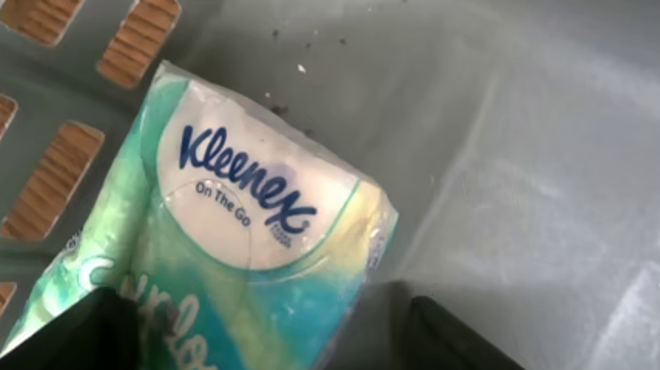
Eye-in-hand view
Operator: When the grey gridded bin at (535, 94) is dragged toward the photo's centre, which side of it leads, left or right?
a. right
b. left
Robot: b
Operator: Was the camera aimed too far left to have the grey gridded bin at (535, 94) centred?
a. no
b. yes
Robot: b
